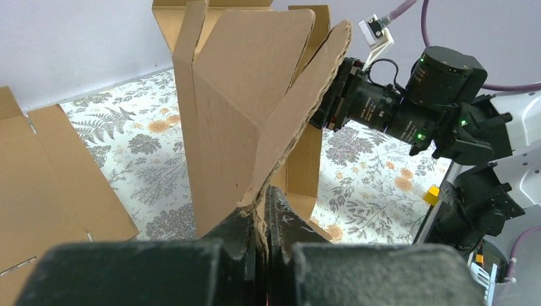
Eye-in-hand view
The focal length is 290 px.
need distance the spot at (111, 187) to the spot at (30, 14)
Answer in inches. 14
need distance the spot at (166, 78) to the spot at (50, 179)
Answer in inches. 15
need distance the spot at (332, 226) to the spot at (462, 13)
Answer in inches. 21
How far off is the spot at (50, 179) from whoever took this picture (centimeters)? 46
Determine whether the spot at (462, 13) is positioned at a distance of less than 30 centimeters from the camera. No
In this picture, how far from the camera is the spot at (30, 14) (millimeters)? 506
